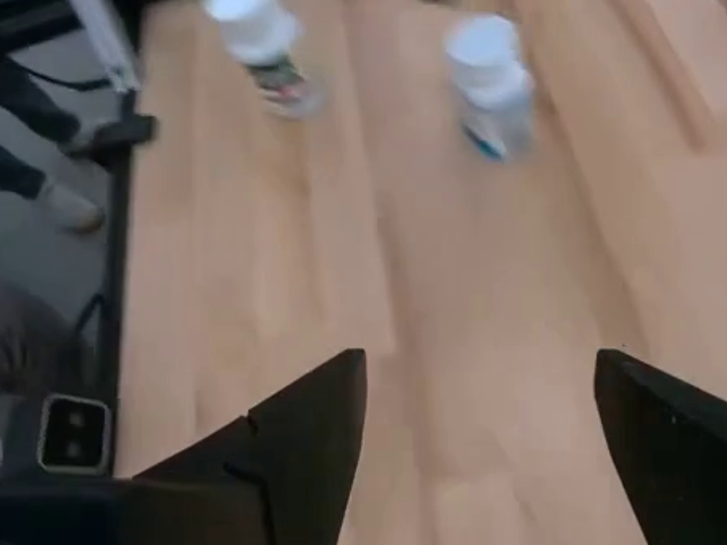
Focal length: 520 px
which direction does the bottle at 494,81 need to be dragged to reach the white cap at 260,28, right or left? left
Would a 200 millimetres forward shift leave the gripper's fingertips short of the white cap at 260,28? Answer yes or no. yes
